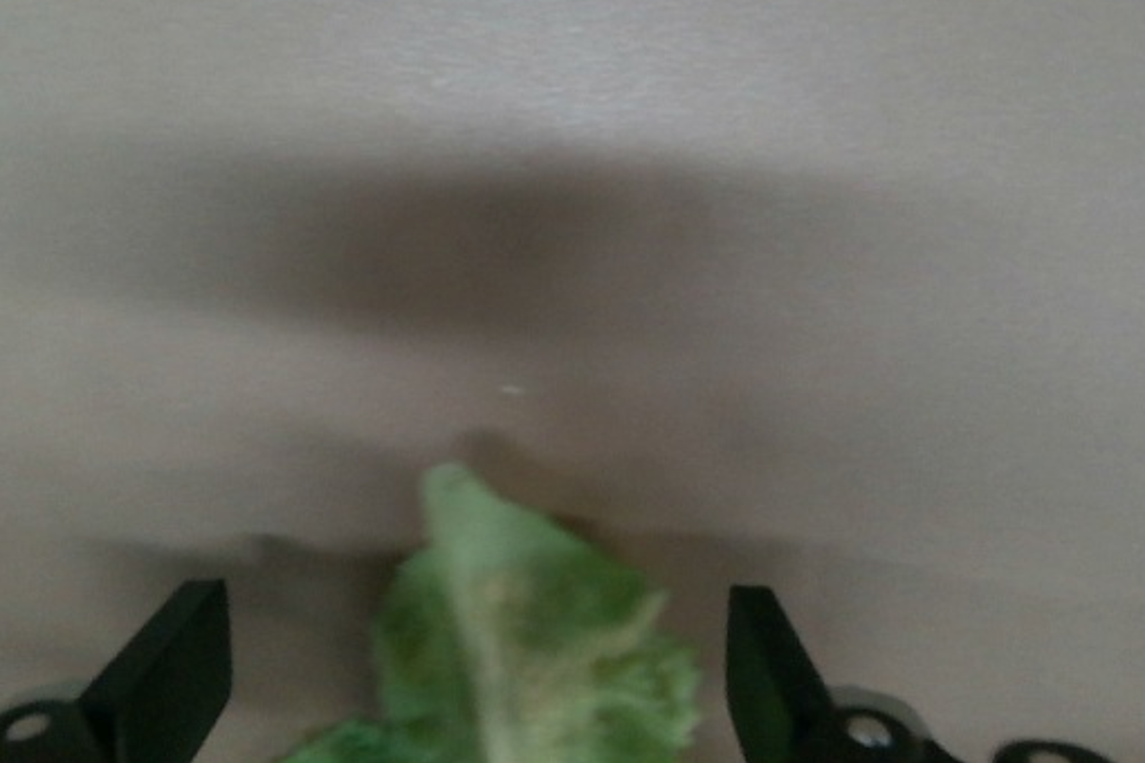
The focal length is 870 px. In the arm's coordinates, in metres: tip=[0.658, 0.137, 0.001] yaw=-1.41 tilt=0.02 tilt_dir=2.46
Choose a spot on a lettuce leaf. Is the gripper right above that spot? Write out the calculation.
Lettuce leaf: at (506, 696)
Spot straight below the gripper: (487, 609)
Offset right in the image: about 0.004 m
Offset up in the image: about -0.012 m
Image right, in the arm's axes = (cos(yaw), sin(yaw)) = (cos(-1.41), sin(-1.41)) = (0.160, -0.987)
Image up, in the arm's axes = (-sin(yaw), cos(yaw)) = (0.987, 0.160)
Move = offset right * image right + offset up * image up = 0.004 * (0.160, -0.987) + (-0.012) * (0.987, 0.160) = (-0.011, -0.006) m
Target = tip + move = (0.658, 0.137) + (-0.011, -0.006) = (0.647, 0.131) m
Length of the move = sqrt((-0.011)^2 + (-0.006)^2) = 0.013 m
Lined up (within 0.02 m)? 0.013 < 0.02, so yes
